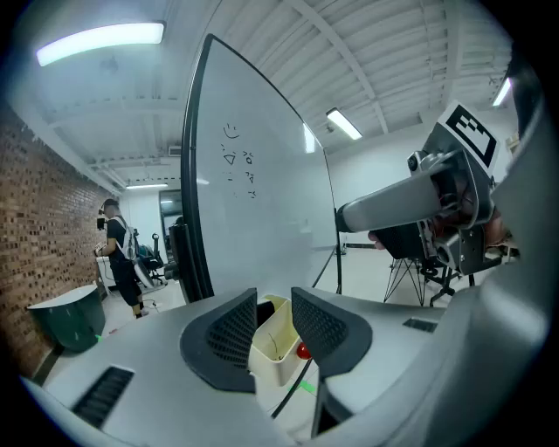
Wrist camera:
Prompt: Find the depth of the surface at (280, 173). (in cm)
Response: about 38.4 centimetres

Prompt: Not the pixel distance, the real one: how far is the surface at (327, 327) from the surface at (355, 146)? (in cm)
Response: about 419.1 centimetres

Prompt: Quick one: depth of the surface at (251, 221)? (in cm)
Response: about 26.2 centimetres

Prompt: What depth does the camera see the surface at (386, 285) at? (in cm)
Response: about 143.3 centimetres

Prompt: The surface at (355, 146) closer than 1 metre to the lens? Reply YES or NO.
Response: NO

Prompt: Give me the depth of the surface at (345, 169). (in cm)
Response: about 326.7 centimetres

